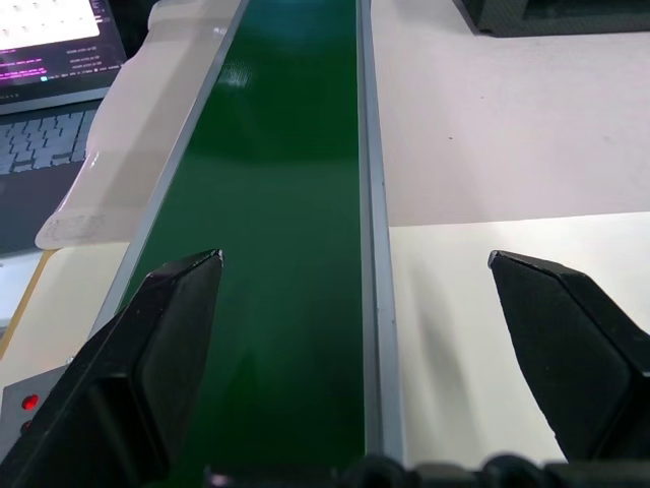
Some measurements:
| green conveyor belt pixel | column 296, row 204 |
